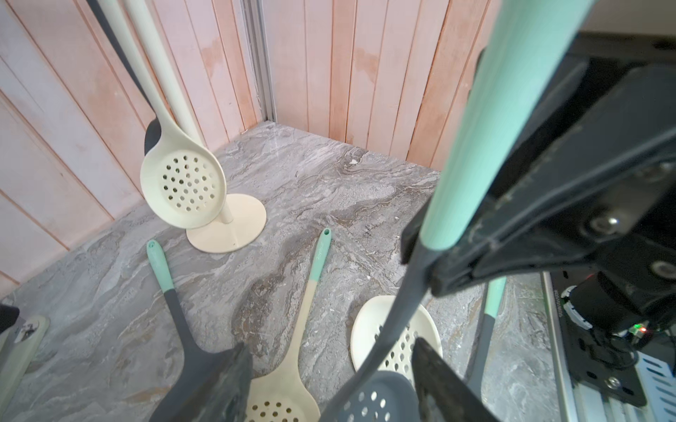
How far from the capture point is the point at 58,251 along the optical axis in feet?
1.29

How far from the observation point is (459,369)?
0.953 ft

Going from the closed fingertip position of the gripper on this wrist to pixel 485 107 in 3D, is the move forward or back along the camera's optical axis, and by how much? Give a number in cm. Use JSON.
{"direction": "back", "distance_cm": 5.3}

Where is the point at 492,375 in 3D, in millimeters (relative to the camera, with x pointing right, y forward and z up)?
(196, 288, -182)

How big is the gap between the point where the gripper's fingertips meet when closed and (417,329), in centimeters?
21.3

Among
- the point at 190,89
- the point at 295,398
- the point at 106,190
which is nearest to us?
the point at 295,398

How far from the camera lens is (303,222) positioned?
0.44 meters

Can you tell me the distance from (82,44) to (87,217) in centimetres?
25.9

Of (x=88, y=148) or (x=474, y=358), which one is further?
(x=88, y=148)

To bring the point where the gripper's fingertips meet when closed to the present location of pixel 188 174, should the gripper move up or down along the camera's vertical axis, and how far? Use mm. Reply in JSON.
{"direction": "up", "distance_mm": 100}

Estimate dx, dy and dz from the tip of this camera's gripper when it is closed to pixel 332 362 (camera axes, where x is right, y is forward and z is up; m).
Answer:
(0.001, 0.196, -0.119)

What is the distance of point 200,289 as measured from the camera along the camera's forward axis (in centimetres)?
34.9

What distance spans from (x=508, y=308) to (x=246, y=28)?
30.54 inches

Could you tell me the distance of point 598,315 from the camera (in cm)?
30.4

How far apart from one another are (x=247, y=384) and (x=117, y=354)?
1.092 feet

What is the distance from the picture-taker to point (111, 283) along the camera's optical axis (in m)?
0.35

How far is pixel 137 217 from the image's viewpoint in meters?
0.44

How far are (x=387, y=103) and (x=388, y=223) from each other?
12.47 inches

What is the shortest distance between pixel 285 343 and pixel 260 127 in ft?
1.84

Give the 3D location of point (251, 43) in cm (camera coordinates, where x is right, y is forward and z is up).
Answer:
(-20.9, 61.2, 41.6)

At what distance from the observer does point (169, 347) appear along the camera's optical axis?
29.7 centimetres

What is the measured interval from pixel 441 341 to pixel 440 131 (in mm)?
455

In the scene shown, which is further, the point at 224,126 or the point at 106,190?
the point at 224,126

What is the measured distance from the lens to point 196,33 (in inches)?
19.47

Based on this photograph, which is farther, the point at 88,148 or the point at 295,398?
the point at 88,148

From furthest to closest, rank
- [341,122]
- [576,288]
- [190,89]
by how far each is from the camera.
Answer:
[341,122], [190,89], [576,288]

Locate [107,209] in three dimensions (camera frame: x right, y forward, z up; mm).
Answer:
(-420, 442, 10)
